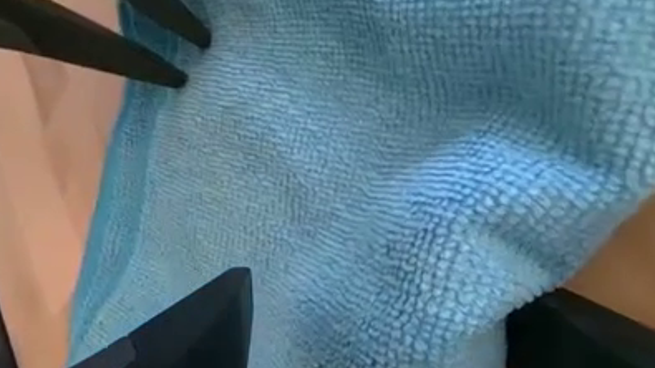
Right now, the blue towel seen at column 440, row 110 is 3.8 centimetres from the gripper tips.
